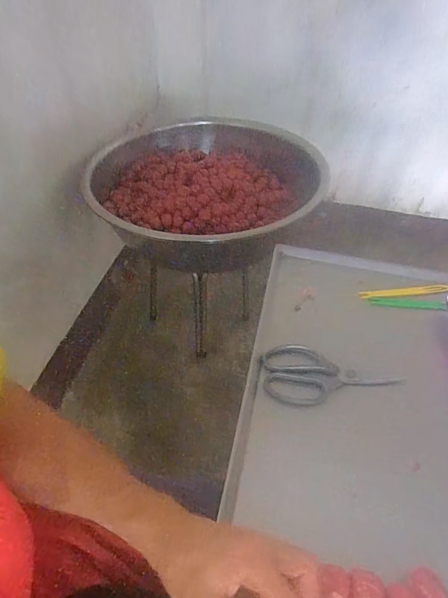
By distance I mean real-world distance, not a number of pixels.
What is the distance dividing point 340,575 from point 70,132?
122.0 cm

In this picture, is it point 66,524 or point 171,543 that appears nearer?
point 171,543

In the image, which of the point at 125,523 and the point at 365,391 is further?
the point at 365,391

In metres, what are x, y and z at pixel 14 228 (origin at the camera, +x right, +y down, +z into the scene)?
(-0.623, -0.209, 1.141)

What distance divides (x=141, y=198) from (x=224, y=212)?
268 millimetres

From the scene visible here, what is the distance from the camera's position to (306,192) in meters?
1.16

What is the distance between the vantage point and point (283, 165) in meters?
1.21

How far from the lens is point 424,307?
0.66 m

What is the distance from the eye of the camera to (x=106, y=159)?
119.2 cm

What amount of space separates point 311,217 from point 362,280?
1.42 meters

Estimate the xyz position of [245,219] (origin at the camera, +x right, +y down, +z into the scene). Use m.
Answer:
(0.062, -0.228, 1.100)

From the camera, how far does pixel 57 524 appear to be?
1.264 feet

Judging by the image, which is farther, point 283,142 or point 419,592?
point 283,142

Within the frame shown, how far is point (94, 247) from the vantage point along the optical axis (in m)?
1.18

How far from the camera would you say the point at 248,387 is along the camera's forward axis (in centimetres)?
55.8

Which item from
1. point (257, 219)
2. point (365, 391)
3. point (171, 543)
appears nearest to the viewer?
point (171, 543)

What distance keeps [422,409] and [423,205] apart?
5.371ft

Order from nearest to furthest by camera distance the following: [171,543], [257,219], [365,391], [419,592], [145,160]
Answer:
[171,543], [419,592], [365,391], [257,219], [145,160]

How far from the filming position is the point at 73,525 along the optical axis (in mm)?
393

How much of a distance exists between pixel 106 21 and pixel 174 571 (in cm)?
142.8

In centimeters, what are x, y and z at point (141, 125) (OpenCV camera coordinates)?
(-30.1, -64.0, 141.0)

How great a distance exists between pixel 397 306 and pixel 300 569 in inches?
18.14

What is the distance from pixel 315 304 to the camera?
2.129 feet
